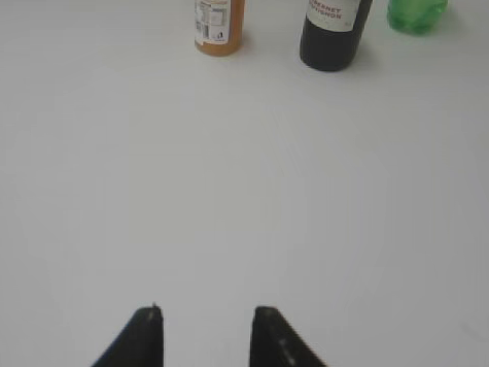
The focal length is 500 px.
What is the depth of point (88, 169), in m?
0.39
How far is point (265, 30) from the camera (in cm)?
52.7
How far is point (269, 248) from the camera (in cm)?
35.1
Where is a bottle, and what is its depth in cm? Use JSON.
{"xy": [340, 2], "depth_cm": 42.5}
